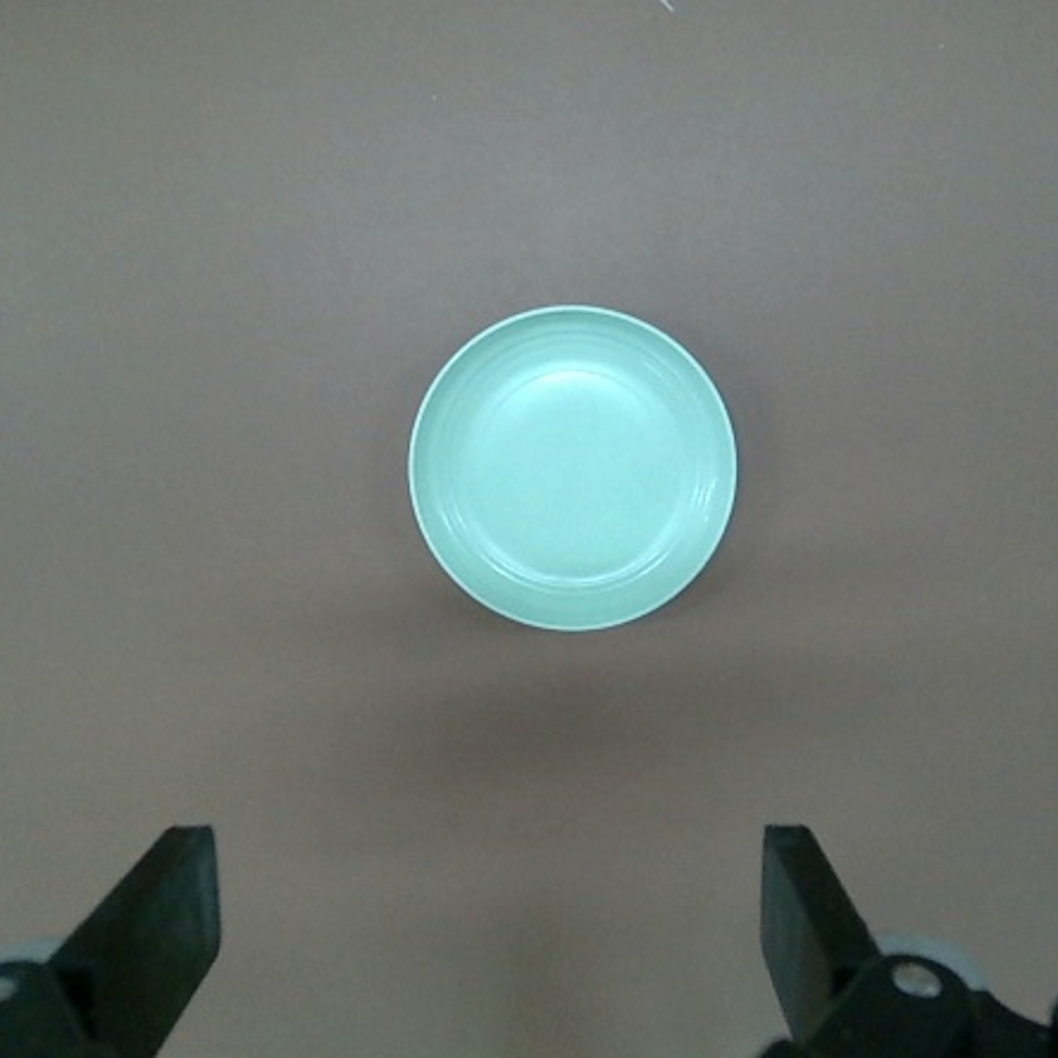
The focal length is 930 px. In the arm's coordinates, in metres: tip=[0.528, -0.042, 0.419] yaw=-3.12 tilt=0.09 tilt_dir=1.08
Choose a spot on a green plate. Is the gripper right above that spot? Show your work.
Green plate: at (573, 437)
Spot straight below the gripper: (565, 482)
Error right in the image: about 0.006 m
Error up in the image: about 0.029 m
Image right, in the arm's axes = (cos(yaw), sin(yaw)) = (cos(-3.12), sin(-3.12)) = (-1.000, -0.022)
Image up, in the arm's axes = (-sin(yaw), cos(yaw)) = (0.022, -1.000)
Move = error right * image right + error up * image up = 0.006 * (-1.000, -0.022) + 0.029 * (0.022, -1.000) = (-0.005, -0.029) m
Target = tip + move = (0.528, -0.042) + (-0.005, -0.029) = (0.523, -0.071) m
Length of the move = sqrt((-0.005)^2 + (-0.029)^2) = 0.029 m
Lined up (within 0.02 m)? 0.029 >= 0.02, so no
